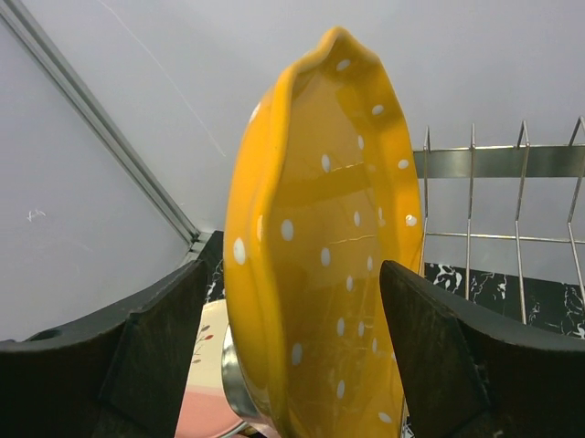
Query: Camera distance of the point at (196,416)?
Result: approximately 0.466m
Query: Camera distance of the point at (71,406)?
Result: approximately 0.061m
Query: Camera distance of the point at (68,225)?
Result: approximately 0.620m
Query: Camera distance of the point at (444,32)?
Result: approximately 0.325m
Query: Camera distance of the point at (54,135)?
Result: approximately 0.583m
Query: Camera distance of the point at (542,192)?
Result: approximately 0.422m
